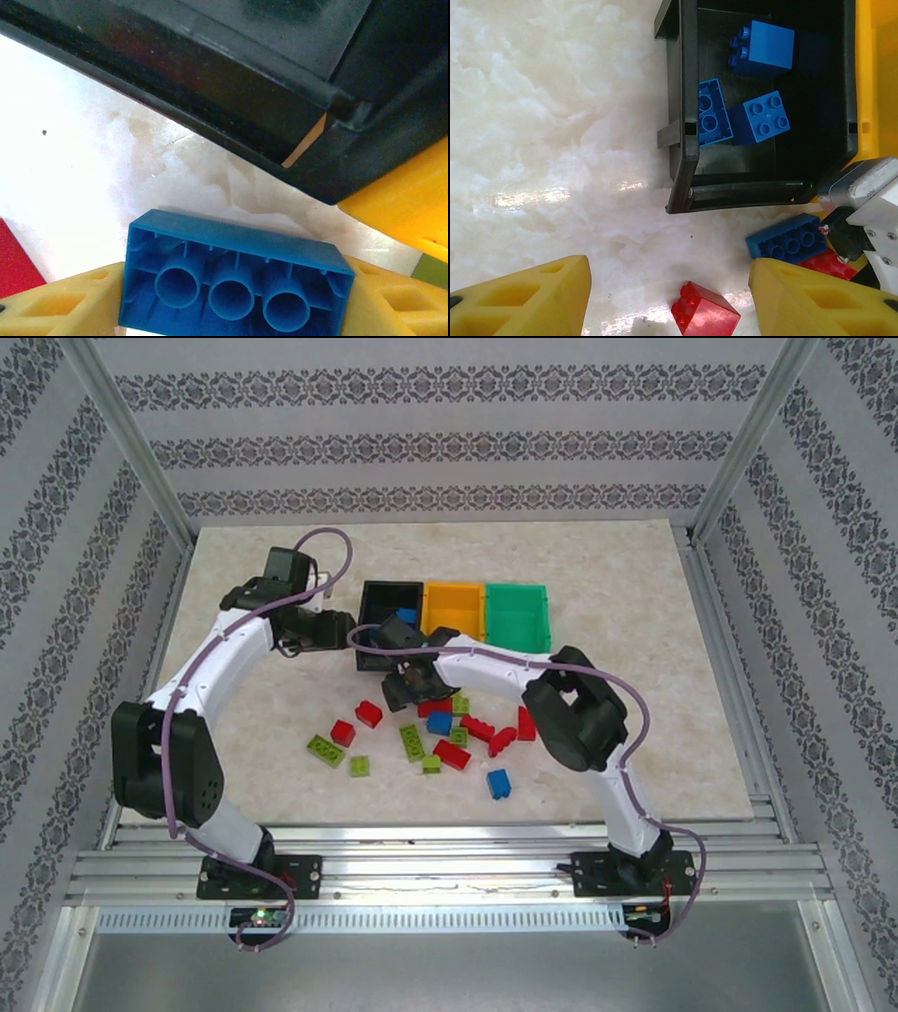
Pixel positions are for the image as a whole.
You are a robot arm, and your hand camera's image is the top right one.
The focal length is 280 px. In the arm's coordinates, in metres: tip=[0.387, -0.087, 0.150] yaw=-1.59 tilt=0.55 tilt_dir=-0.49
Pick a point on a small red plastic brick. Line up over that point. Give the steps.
Small red plastic brick: pixel (704, 311)
Where the gripper would land: (626, 216)
Gap right in the picture ≈ 0.055 m
Gap up in the picture ≈ -0.069 m
Picture right, in the arm's axes = (cos(yaw), sin(yaw)) = (cos(-1.59), sin(-1.59)) = (-0.019, -1.000)
Picture up, in the arm's axes = (-sin(yaw), cos(yaw)) = (1.000, -0.019)
Move = gap right × picture right + gap up × picture up = 0.055 × (-0.019, -1.000) + (-0.069) × (1.000, -0.019) = (-0.070, -0.054) m
New position = tip + move = (0.387, -0.087) + (-0.070, -0.054) = (0.317, -0.141) m
Distance to move = √((-0.070)² + (-0.054)²) = 0.088 m
Lined up already (within 0.02 m)? 0.088 ≥ 0.02, so no
